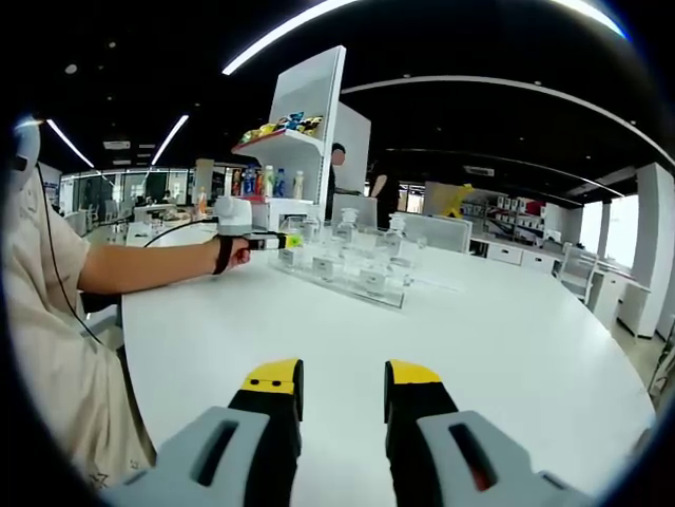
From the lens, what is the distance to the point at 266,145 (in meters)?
1.189

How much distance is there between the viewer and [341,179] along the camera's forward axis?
10.916 feet

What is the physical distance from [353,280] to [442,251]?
74.5 centimetres

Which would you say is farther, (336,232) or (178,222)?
(178,222)

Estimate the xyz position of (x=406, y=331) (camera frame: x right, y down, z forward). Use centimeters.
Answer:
(8.8, 11.2, 30.2)

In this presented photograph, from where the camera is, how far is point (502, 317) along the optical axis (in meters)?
0.346

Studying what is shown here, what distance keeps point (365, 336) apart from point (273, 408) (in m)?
0.233

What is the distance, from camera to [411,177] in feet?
18.874

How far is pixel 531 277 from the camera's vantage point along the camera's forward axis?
667mm

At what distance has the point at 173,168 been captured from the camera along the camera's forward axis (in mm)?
4708

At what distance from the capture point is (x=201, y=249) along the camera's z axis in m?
0.355

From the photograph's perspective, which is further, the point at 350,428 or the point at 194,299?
the point at 194,299

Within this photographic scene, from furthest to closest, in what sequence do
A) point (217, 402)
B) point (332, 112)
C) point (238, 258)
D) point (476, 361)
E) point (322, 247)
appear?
point (332, 112), point (322, 247), point (238, 258), point (476, 361), point (217, 402)

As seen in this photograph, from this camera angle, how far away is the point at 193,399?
130 millimetres

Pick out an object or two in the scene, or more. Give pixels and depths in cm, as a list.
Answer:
- bench (475, 338): 28.1 cm

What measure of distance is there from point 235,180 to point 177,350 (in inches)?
57.90

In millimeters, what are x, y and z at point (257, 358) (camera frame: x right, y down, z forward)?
(-97, 115, 211)

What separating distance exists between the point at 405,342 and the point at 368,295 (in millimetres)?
135
